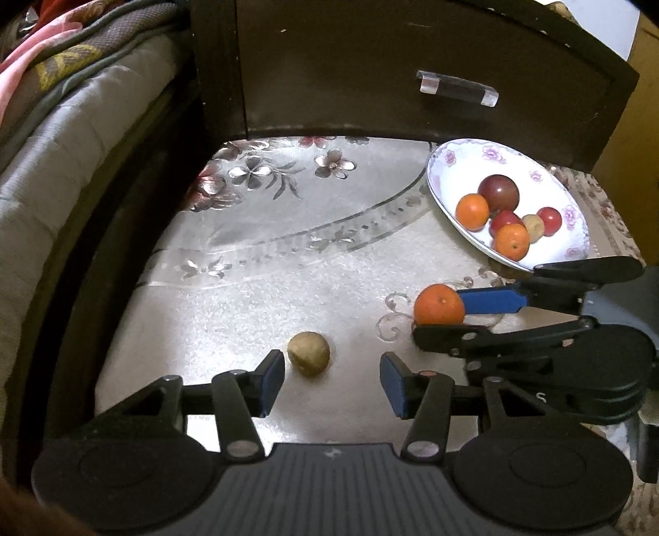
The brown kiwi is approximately 3 centimetres in width.
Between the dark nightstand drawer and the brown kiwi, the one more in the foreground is the brown kiwi.
